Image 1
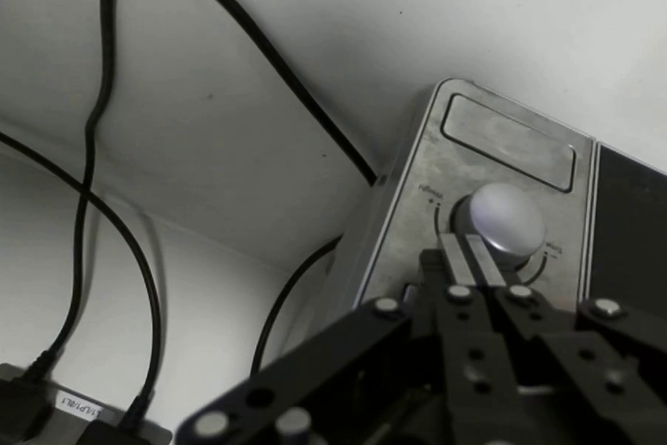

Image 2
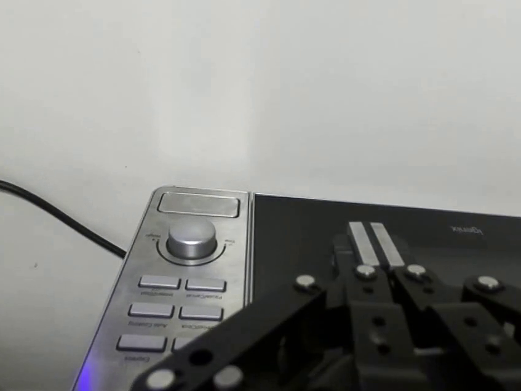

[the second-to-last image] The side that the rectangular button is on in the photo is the right.
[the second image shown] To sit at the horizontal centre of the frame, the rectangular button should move right.
